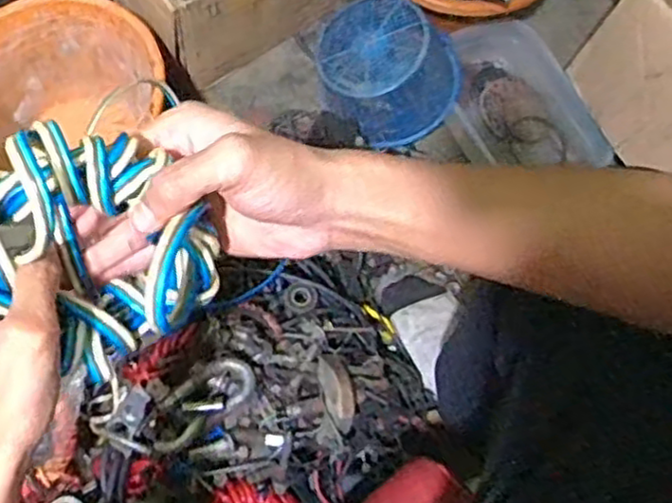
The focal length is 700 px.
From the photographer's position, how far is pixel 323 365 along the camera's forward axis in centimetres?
71.3

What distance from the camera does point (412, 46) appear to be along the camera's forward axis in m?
0.806

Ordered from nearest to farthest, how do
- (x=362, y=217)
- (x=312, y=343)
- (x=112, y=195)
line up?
(x=112, y=195) → (x=362, y=217) → (x=312, y=343)

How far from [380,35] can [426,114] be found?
0.121m

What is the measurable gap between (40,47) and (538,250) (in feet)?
2.288

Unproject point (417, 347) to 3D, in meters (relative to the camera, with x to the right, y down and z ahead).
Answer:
(0.090, 0.107, 0.833)

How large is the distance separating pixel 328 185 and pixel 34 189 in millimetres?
137

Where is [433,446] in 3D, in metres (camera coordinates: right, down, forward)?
(0.100, 0.205, 0.784)

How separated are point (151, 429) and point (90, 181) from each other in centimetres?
43.5

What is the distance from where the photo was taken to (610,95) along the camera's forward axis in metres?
0.875

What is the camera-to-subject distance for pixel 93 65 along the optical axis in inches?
33.75

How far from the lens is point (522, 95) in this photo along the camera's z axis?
0.974m

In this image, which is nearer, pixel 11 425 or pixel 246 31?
pixel 11 425

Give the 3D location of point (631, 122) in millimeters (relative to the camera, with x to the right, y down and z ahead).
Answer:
(354, -158, 871)

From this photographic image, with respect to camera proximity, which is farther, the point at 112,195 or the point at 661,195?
the point at 661,195

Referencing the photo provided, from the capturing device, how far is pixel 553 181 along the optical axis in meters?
0.359

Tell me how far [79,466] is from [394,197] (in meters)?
0.560

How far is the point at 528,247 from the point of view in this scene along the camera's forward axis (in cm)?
36.3

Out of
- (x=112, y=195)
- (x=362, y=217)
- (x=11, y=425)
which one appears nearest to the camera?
(x=11, y=425)

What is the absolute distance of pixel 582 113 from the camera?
3.091 ft

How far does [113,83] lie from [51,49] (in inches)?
3.65

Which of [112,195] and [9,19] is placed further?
[9,19]

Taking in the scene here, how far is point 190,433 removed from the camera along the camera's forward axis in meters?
0.665
